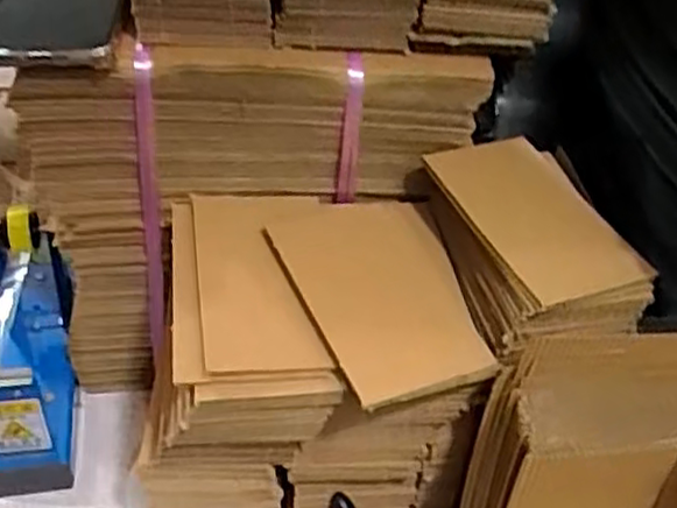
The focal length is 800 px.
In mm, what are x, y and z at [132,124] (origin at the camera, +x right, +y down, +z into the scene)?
(-124, -78, 486)

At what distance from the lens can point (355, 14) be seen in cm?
46.0

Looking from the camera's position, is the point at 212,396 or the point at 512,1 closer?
the point at 212,396

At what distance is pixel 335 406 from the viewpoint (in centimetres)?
43.3

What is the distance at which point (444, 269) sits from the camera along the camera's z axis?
52.8 cm

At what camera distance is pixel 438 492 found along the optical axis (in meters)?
0.528

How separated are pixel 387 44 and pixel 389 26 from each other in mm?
13

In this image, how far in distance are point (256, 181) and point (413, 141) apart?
0.106m

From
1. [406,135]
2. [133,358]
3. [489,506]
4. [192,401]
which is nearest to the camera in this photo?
[192,401]

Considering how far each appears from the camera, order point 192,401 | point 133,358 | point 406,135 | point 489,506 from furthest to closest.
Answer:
point 133,358
point 406,135
point 489,506
point 192,401

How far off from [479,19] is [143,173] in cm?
22.9

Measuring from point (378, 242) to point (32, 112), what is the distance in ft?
0.737

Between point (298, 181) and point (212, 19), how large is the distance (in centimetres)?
12.7

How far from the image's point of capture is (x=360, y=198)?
0.554 m

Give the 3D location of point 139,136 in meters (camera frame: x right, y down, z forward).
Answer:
(-0.122, -0.072, 0.493)

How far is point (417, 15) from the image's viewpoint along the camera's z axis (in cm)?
47.6

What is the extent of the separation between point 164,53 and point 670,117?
29.6cm

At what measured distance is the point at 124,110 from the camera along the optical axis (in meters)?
0.476

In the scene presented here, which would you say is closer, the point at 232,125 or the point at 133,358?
the point at 232,125

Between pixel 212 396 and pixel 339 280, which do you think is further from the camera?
pixel 339 280

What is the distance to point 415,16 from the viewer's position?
1.553ft

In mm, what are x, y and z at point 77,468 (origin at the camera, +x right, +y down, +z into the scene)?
(-194, 160, 599)

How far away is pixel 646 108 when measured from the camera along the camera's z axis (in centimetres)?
48.8
